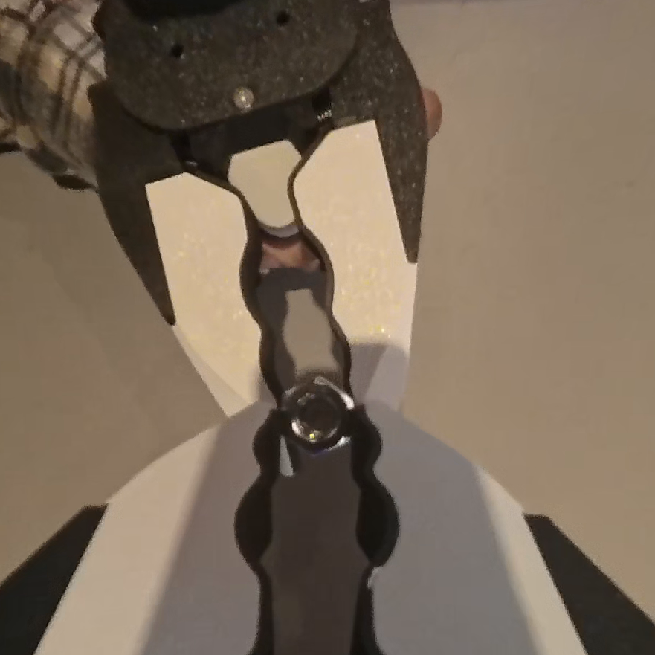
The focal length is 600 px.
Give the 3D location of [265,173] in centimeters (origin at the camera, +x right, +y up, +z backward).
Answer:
(-2.0, 4.5, -20.4)

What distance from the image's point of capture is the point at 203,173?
0.627 ft

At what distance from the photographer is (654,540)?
0.796 feet

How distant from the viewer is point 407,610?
0.071 metres

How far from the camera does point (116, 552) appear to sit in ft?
0.262

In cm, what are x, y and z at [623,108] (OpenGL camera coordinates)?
(14.6, 10.3, -33.1)

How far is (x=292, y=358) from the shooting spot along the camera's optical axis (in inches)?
11.35

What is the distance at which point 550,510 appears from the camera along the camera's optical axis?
0.251 metres

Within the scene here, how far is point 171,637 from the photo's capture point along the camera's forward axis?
66 millimetres

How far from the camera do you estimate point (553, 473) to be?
0.257 metres

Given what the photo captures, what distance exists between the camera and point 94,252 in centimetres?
31.9
